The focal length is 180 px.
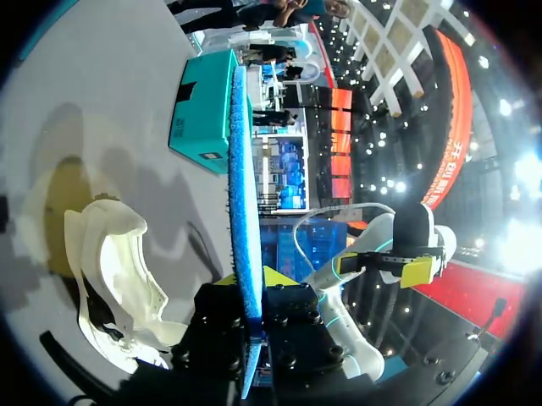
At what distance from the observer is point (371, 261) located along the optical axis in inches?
8.42

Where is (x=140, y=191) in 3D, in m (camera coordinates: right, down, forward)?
(-0.234, -0.019, 0.281)

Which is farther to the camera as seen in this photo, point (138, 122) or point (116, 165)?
point (138, 122)

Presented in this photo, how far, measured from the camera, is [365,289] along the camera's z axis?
5145 millimetres

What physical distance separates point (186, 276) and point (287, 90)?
7.195 meters

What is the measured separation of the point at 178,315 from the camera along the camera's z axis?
0.356 m

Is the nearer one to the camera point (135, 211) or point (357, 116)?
point (135, 211)

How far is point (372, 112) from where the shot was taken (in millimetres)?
5164

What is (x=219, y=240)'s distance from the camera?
0.729 metres

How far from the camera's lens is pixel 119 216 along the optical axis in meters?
0.136

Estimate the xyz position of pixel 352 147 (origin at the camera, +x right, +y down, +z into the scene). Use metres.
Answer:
(3.347, -2.046, 5.964)

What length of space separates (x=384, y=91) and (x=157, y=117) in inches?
259.29

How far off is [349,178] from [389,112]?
2925 mm

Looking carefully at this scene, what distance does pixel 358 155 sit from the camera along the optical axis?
5946 millimetres

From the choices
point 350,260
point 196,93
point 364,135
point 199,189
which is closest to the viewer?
point 350,260

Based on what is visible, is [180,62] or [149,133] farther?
[180,62]

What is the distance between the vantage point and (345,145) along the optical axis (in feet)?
19.746

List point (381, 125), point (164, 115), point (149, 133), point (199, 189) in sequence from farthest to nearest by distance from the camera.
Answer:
point (381, 125) > point (199, 189) > point (164, 115) > point (149, 133)

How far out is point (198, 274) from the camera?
51.2 cm

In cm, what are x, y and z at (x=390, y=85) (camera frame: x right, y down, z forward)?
(411.6, -379.4, 376.5)

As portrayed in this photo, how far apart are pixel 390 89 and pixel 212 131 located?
254.40 inches

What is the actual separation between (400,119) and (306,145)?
3.524m

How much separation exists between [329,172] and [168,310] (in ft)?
21.402
